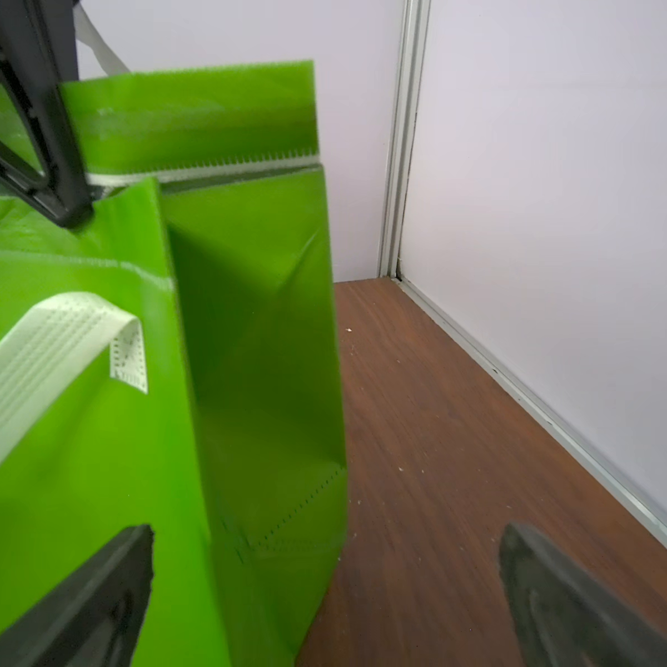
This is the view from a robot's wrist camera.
Q1. How should I move, left or right, to get my gripper in line with the white strap handle at (71, 325)?
(a) left (b) right
A1. a

Q2. tcp to the white strap handle at (71, 325) along the approach axis, how far
(a) 0.6 centimetres (b) 2.4 centimetres (c) 1.2 centimetres (d) 4.7 centimetres
A2. d

Q3. how far is the white strap handle at (71, 325) off the gripper line vertically in the hand cam
(a) down by 3.6 centimetres (b) up by 3.6 centimetres
A3. b

